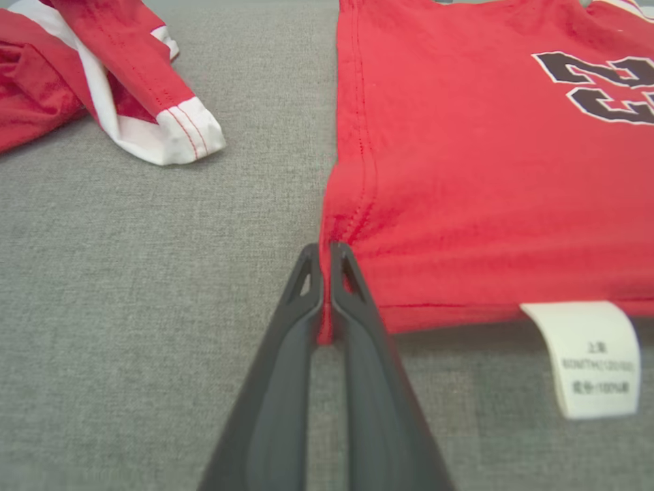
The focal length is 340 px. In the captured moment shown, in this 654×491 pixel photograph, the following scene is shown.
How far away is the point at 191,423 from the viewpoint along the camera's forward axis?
108 millimetres

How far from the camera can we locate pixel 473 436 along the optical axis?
10.7 cm

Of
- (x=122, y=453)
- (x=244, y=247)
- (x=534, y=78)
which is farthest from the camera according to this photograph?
(x=534, y=78)

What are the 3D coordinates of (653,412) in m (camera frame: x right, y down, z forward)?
(0.109, 0.056, 0.110)

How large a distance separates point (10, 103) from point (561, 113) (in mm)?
307

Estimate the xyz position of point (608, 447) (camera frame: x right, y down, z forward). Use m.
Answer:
(0.089, 0.064, 0.105)

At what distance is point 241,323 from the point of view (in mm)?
124

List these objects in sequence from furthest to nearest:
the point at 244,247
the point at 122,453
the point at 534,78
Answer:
the point at 534,78
the point at 244,247
the point at 122,453

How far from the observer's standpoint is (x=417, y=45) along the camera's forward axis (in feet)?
0.737

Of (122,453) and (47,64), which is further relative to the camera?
(47,64)

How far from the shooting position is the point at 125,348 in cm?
11.9

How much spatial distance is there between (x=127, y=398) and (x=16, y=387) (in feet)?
0.139

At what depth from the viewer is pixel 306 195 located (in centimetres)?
15.7

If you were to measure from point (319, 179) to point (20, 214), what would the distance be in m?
0.145

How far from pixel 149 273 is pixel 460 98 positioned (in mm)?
185

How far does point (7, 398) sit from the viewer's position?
109 millimetres

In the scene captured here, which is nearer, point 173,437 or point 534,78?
point 173,437

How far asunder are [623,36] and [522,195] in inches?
6.99

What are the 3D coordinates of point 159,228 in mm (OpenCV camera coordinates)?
(-74, -7, 146)

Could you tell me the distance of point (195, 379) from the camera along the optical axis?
114mm

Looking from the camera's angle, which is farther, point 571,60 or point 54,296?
point 571,60

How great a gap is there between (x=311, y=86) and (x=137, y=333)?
0.171 metres

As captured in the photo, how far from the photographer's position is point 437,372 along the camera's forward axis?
0.381 ft
